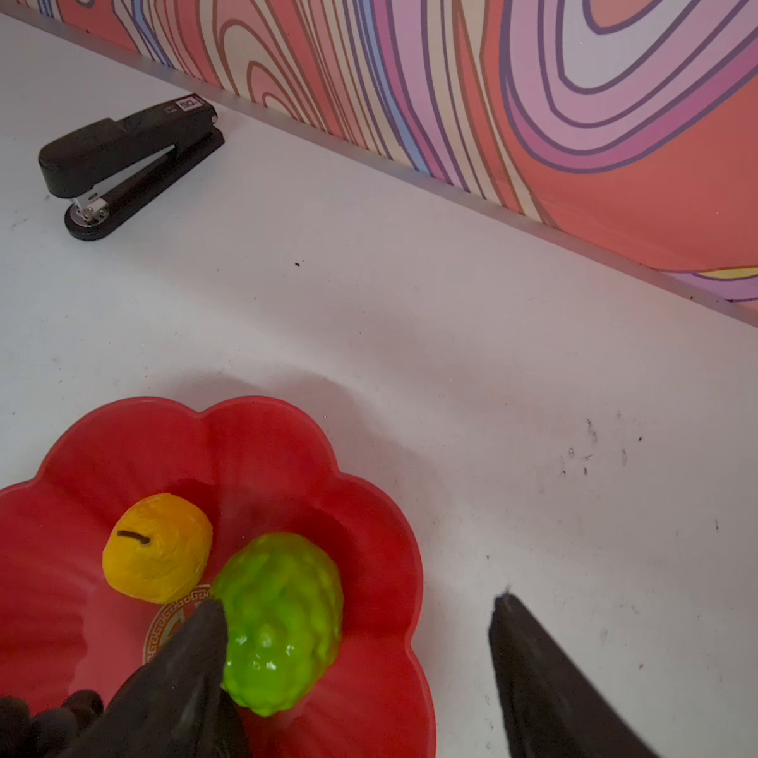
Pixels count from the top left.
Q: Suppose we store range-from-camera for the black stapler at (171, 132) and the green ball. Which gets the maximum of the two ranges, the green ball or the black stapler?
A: The black stapler
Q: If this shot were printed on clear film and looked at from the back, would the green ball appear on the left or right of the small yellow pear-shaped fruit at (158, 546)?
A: Left
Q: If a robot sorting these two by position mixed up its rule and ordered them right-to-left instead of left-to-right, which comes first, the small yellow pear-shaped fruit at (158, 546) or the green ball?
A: The green ball
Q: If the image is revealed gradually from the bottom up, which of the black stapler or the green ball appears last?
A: The black stapler
